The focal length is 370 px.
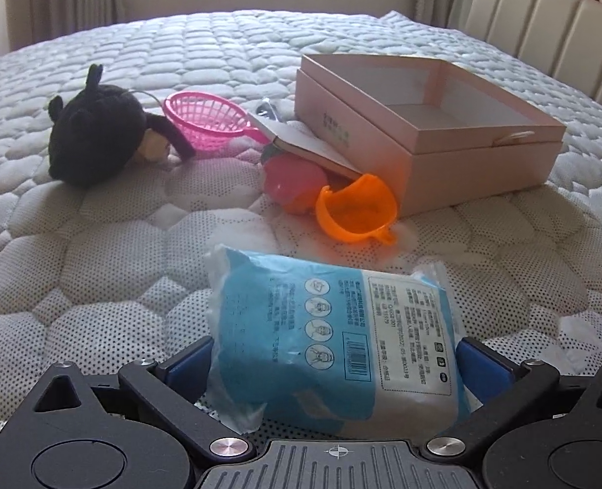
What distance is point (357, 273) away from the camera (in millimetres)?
135

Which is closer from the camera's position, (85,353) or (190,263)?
(85,353)

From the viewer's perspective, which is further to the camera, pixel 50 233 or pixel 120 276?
pixel 50 233

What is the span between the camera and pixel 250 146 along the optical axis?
0.321 metres

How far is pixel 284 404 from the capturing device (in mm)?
112

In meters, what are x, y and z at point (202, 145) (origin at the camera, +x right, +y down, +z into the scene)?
(-0.082, -0.081, 0.291)

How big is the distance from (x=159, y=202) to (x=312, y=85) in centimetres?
17.8

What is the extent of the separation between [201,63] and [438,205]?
0.457 meters

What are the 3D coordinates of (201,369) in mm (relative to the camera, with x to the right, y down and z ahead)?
(-34, 42, 117)

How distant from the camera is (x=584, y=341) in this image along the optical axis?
16.7 centimetres

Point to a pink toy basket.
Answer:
(208,118)

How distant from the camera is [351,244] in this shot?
22.8 centimetres

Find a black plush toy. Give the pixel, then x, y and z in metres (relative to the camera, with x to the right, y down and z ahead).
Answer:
[95, 147], at (-0.149, -0.069, 0.230)

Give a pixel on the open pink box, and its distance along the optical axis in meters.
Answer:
(435,133), 0.214 meters

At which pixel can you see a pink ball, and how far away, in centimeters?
(294, 179), 23.7 centimeters

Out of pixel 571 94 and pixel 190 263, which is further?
pixel 571 94

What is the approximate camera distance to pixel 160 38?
701mm

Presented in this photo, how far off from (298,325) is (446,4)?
2.360m

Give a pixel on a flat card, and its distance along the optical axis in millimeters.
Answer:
(307, 147), 246 millimeters

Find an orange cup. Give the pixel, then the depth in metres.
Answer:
(356, 211), 0.237 metres

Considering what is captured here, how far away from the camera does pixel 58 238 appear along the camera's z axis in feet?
0.713

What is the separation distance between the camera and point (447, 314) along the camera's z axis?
0.433 ft

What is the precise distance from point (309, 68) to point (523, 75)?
2.614 feet
